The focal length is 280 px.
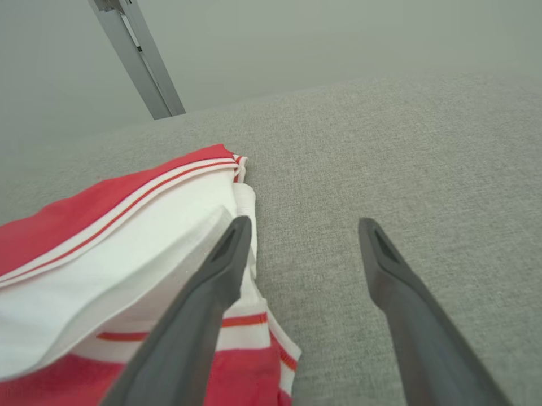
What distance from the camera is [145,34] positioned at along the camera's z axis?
0.537 m

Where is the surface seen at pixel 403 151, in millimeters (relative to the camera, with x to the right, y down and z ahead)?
(98, -38, 199)

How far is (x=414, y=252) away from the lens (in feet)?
0.458

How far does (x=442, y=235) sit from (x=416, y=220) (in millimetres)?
16

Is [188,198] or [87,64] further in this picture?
[87,64]

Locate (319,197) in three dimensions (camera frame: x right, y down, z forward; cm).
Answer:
(3.2, -0.3, 18.1)

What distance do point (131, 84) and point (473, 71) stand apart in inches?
23.91

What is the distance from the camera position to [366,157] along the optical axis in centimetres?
20.2

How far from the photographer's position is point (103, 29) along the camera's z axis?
1.729 ft

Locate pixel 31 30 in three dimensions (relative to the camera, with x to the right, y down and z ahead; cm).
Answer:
(-43.6, -31.5, 51.9)

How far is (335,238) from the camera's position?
15.5cm

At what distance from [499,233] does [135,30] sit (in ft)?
2.099

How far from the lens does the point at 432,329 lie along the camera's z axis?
0.062 metres

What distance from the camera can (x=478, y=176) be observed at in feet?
0.554

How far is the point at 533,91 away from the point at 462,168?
0.525ft

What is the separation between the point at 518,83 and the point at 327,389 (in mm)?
331

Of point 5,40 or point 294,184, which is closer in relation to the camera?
point 294,184

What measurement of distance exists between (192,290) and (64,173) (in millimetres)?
272

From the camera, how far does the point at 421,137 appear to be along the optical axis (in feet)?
0.683

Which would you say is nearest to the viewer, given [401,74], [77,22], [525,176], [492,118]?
[525,176]

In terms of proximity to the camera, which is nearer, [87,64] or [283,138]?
[283,138]

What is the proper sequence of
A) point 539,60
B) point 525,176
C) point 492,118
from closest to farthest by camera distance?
point 525,176 → point 492,118 → point 539,60

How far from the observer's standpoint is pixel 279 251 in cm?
15.7
